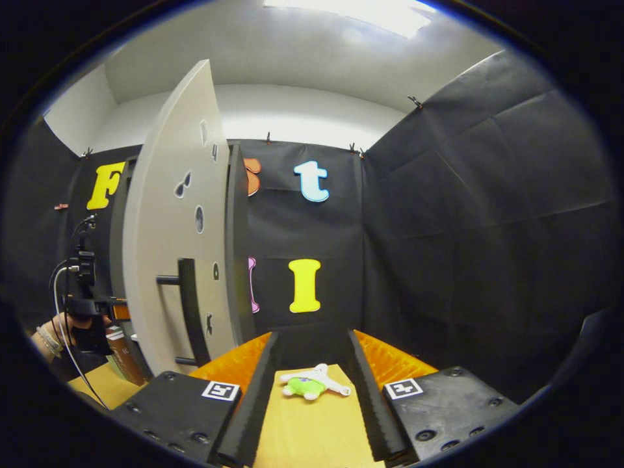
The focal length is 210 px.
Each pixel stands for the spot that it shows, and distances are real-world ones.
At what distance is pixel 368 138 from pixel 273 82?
3.698 ft

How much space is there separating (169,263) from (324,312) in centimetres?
95.4

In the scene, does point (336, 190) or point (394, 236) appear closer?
point (394, 236)

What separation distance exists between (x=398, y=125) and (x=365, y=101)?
1207 mm

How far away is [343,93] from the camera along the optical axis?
5.305 feet

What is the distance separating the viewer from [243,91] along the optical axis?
1.315 meters

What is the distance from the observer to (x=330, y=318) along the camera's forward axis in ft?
3.313

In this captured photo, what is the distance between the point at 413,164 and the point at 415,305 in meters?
0.675

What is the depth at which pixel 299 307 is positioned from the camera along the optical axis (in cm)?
96.0

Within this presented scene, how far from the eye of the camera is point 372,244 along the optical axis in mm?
1055

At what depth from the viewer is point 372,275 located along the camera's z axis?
3.402 feet

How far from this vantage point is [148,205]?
136 millimetres

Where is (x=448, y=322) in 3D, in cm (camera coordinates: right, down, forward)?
(49.7, 35.9, 57.3)

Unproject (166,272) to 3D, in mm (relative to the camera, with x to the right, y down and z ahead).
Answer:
(-141, 41, 164)

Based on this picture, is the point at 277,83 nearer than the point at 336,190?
No

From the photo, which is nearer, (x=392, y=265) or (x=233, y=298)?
(x=233, y=298)

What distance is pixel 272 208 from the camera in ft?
3.176

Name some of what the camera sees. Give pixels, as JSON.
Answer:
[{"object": "door handle", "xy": [187, 309]}, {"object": "table", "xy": [309, 435]}]
